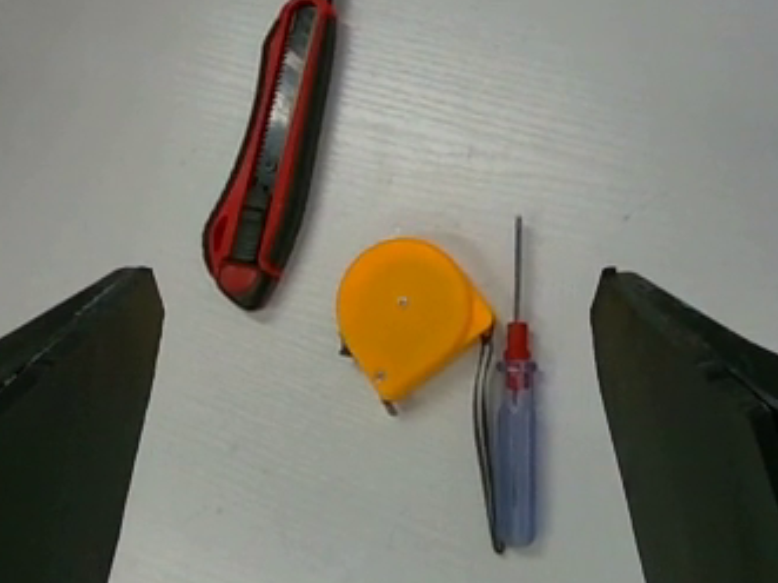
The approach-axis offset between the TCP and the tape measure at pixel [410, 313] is 114 mm.
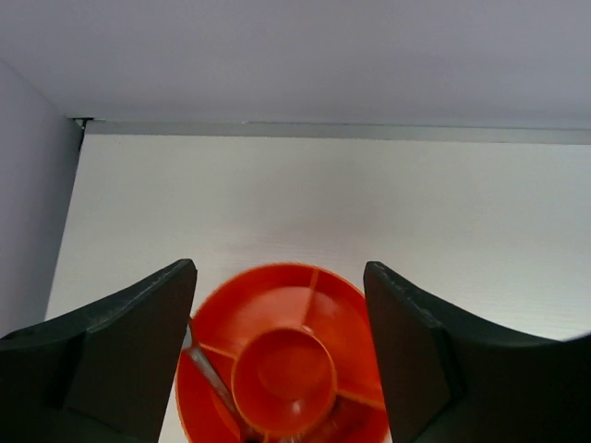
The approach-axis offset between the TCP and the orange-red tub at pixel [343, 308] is 42 mm.
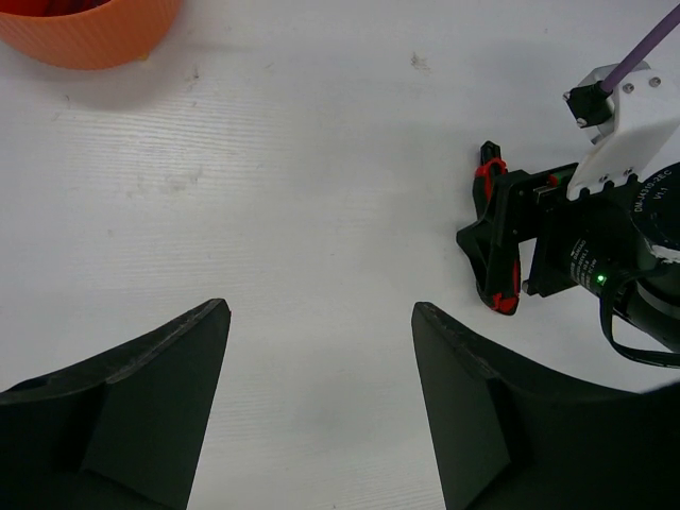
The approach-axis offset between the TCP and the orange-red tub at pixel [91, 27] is 178 mm.
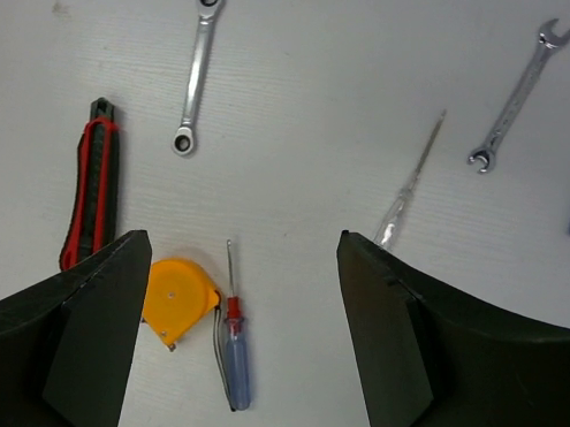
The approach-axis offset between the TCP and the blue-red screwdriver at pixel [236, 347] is 44 mm.
